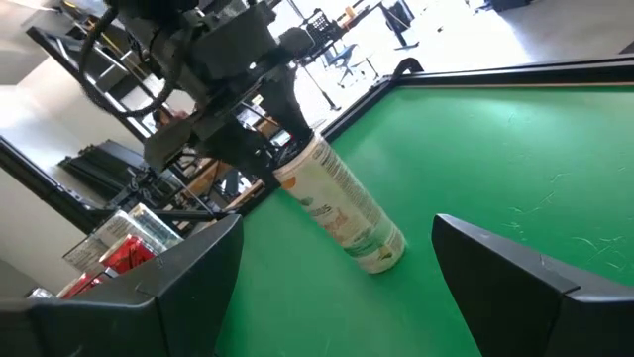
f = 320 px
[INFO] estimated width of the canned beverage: 54 millimeters
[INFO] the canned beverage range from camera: 296 millimeters
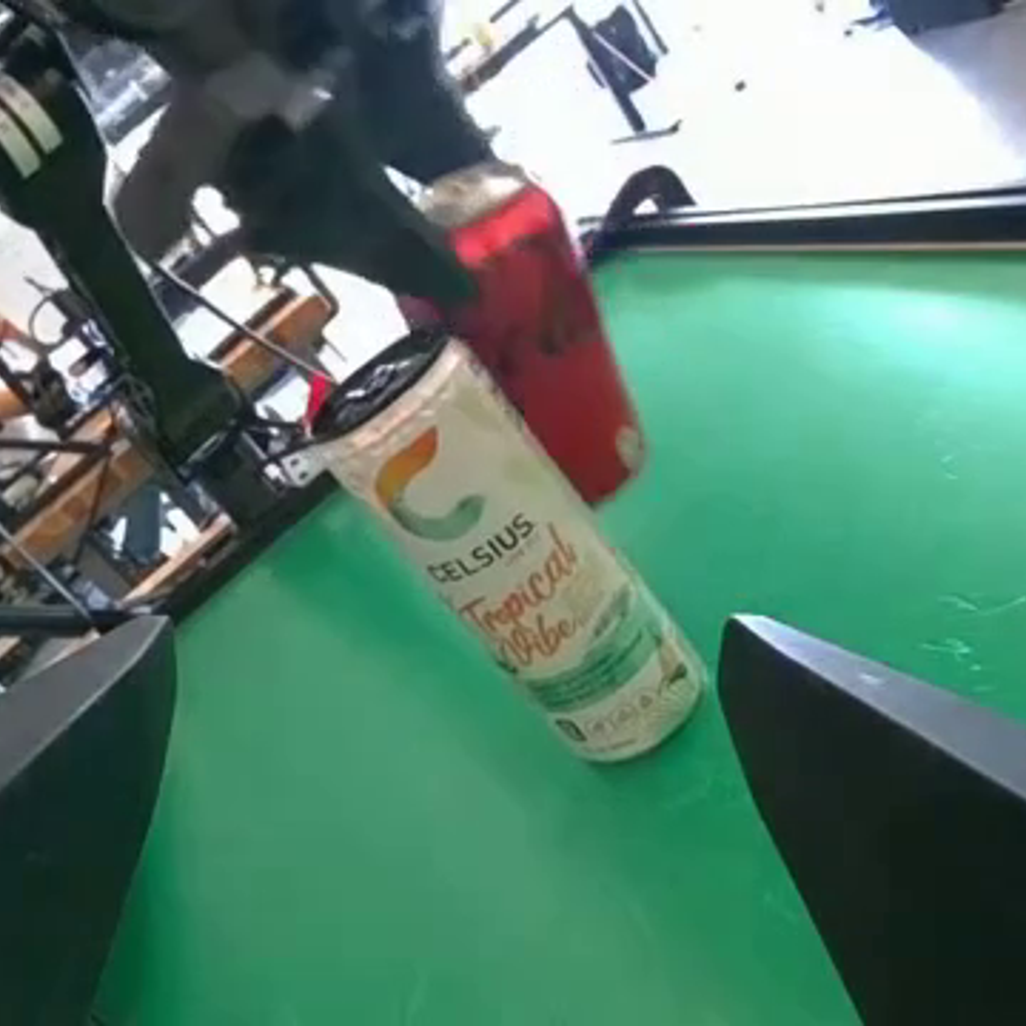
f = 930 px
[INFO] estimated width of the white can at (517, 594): 54 millimeters
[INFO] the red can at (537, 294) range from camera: 303 millimeters
